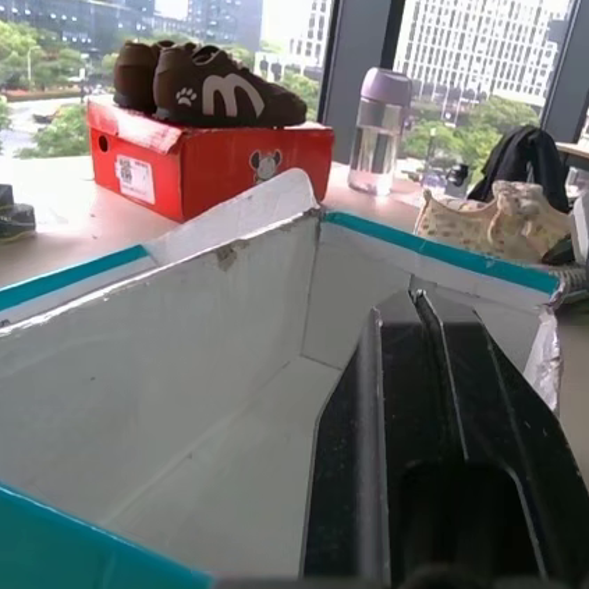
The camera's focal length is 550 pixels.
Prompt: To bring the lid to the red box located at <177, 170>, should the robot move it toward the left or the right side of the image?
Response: left

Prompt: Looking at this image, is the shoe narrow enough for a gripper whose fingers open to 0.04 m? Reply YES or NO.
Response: NO

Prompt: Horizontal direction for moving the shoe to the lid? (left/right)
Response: right

